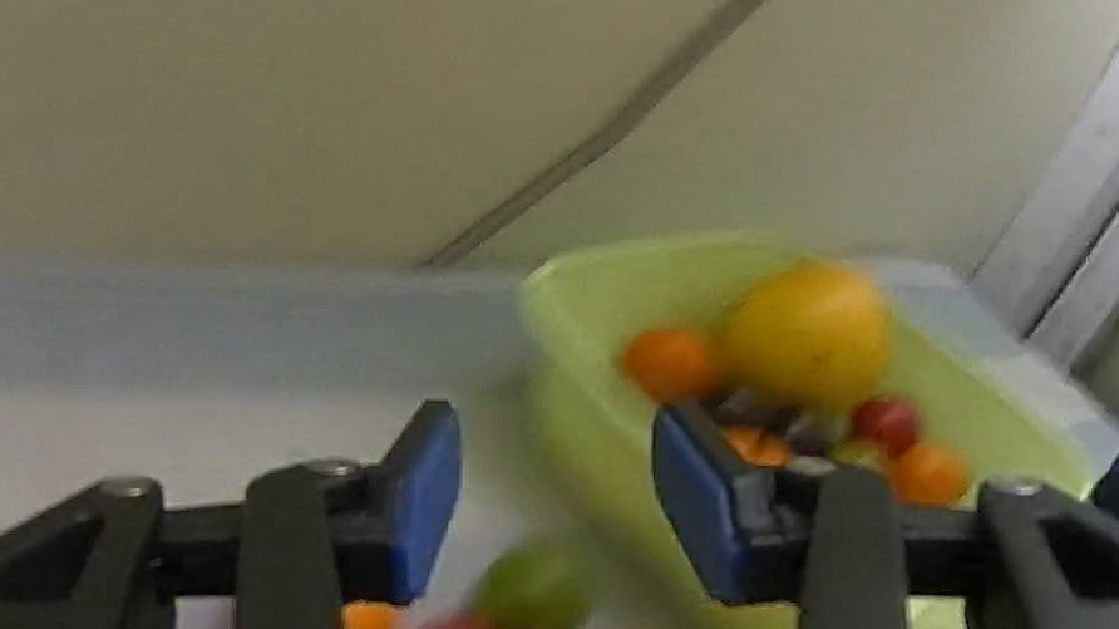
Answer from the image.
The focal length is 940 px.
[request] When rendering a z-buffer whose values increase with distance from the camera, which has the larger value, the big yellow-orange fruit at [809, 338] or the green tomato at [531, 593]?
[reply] The big yellow-orange fruit.
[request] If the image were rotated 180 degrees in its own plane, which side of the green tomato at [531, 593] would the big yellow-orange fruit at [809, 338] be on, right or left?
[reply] Left.
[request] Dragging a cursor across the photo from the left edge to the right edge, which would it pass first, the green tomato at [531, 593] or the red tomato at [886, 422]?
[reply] The green tomato.
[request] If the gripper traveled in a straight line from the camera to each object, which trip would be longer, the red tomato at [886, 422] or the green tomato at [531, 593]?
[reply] The red tomato.
